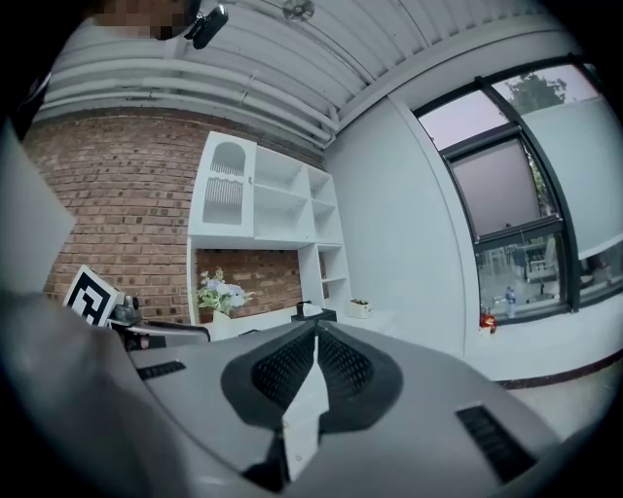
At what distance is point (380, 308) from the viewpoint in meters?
1.138

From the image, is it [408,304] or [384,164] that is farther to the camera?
[384,164]

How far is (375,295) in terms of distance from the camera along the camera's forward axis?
118.7 centimetres

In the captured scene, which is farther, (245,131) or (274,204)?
(245,131)

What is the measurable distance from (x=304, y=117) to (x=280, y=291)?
179.2 cm

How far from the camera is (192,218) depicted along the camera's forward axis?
1.699ft

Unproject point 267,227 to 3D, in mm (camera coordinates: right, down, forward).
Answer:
(-333, -153, 1023)

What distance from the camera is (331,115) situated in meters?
1.318

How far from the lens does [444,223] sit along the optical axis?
2.644ft

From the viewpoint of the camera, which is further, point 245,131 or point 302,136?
point 302,136

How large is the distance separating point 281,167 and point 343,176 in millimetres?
763

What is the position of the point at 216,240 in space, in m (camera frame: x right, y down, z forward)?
(-0.474, -0.038, 0.643)

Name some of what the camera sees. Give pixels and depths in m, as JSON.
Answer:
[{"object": "box", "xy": [314, 314], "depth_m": 0.709}]

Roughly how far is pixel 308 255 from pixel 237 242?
1.552 feet

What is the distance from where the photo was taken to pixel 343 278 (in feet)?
3.487

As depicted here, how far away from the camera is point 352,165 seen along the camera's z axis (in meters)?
1.414

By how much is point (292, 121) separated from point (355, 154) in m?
0.731

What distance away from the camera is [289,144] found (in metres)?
1.450
